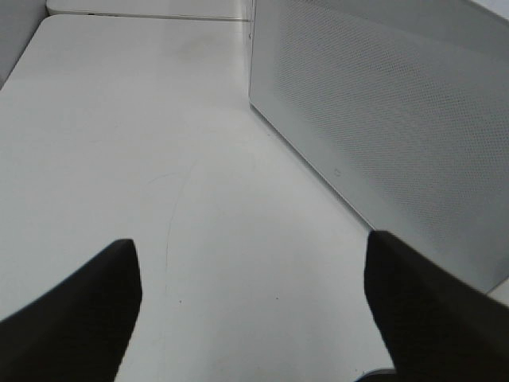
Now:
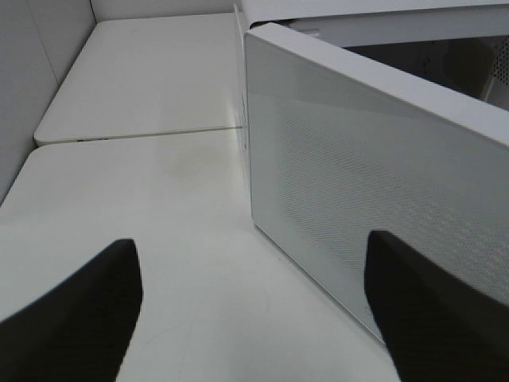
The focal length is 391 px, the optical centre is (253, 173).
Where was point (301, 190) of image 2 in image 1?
[295, 63]
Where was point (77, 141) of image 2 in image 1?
[88, 14]
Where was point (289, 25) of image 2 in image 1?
out of view
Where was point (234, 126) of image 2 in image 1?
[240, 19]
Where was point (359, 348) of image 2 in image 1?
[325, 204]
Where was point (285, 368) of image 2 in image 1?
[262, 211]
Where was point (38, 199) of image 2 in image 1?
[51, 61]
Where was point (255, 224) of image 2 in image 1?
[251, 104]
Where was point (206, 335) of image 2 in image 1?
[199, 182]
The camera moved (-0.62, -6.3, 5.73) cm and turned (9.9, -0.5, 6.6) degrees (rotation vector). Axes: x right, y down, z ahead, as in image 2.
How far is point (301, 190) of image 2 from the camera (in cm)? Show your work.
Same point in image 1: (295, 63)
Lens distortion: small
Corrected for the turn = (295, 63) rotated by (-9.9, 0.5, -6.6) degrees = (288, 129)
Disparity in y = 129 - 190 = -61 px
Pixels from centre = 129 - 173 = -44 px
Depth = (focal length · move down - pixels from centre · move ahead) / disparity = (391 · (-6.3) - (-44) · 5.73) / (-61) = (-2463.3 - (-252.12)) / (-61) = -2211.18 / (-61) = 36.2 cm
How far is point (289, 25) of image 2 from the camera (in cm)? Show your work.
Same point in image 1: out of view, so can't triangulate
Estimated depth ≈ 34.1 cm
